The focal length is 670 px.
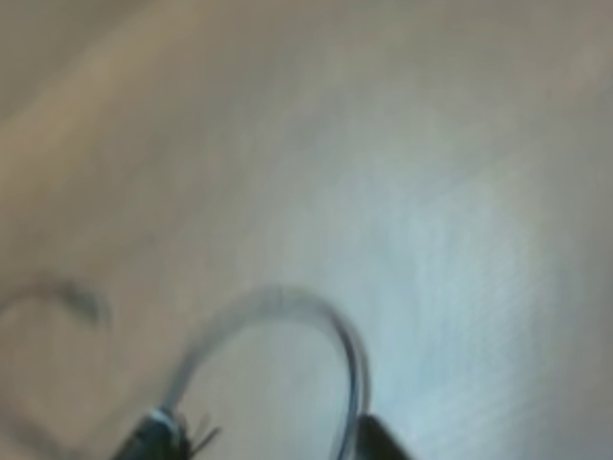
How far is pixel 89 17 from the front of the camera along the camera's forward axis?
515 millimetres

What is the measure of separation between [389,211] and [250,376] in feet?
0.477

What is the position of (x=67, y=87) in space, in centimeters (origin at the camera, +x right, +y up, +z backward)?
(-19.4, 11.5, -52.9)

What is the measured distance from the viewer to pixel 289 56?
0.478 metres

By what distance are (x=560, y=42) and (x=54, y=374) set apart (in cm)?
42.6

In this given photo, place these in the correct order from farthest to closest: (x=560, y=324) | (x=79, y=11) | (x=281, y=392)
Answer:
1. (x=79, y=11)
2. (x=281, y=392)
3. (x=560, y=324)

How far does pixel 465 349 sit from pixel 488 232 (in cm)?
7.5

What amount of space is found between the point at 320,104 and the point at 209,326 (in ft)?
0.573

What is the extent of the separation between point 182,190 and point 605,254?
0.285 m

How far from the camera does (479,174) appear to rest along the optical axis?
1.420 ft

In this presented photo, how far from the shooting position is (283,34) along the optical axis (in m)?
0.482

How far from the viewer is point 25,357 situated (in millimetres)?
510

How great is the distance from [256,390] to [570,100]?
0.909 feet

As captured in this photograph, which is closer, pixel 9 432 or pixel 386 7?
pixel 386 7

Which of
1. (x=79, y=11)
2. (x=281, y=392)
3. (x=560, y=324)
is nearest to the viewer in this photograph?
(x=560, y=324)

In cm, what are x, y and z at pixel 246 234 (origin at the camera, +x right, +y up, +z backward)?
(-4.2, -0.2, -47.1)

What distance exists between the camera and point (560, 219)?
416 millimetres

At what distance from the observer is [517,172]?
42.6 cm

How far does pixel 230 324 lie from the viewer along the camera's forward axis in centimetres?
46.7

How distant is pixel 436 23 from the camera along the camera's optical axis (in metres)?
0.452

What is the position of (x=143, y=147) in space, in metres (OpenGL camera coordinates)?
(-0.124, 0.063, -0.503)

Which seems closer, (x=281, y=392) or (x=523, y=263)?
(x=523, y=263)
